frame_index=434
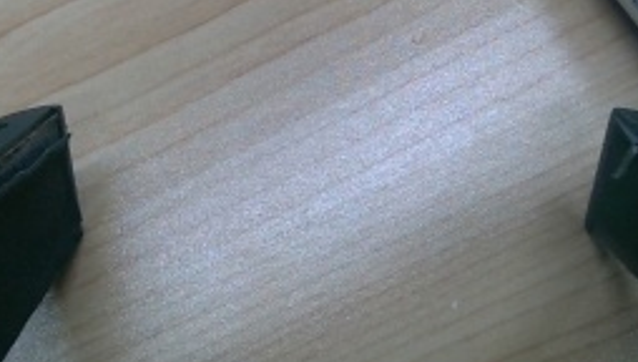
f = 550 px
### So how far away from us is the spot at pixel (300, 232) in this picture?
Around 4 in

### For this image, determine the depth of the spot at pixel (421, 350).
Around 4 in

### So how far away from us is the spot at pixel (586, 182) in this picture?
Around 4 in

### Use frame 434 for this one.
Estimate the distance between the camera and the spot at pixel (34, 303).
Around 3 in

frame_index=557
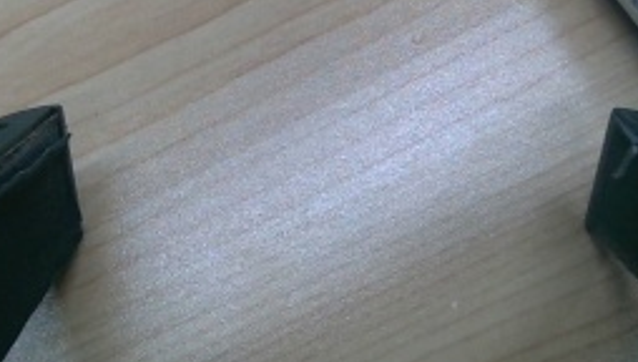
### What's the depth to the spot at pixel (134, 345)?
Around 4 in

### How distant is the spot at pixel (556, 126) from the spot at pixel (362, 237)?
Around 2 in

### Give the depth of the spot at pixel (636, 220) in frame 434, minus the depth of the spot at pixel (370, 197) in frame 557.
-1 in

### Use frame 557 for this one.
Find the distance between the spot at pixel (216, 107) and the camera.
Around 4 in

